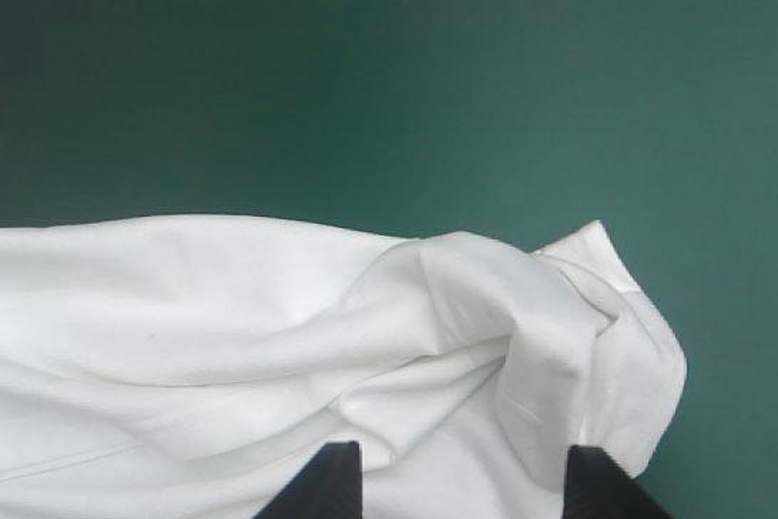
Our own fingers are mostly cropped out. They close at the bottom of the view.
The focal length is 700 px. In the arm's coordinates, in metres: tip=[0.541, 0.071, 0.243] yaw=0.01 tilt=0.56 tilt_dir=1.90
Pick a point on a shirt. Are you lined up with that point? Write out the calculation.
Shirt: pixel (570, 330)
Where the gripper would land: (527, 460)
Gap right in the picture ≈ 0.016 m
Gap up in the picture ≈ 0.042 m
Picture right, in the arm's axes = (cos(yaw), sin(yaw)) = (cos(0.01), sin(0.01)) = (1.000, 0.010)
Picture up, in the arm's axes = (-sin(yaw), cos(yaw)) = (-0.010, 1.000)
Move = gap right × picture right + gap up × picture up = 0.016 × (1.000, 0.010) + 0.042 × (-0.010, 1.000) = (0.016, 0.042) m
Target = tip + move = (0.541, 0.071) + (0.016, 0.042) = (0.557, 0.113) m
Length of the move = √(0.016² + 0.042²) = 0.045 m
Lined up (within 0.02 m)? 0.045 ≥ 0.02, so no
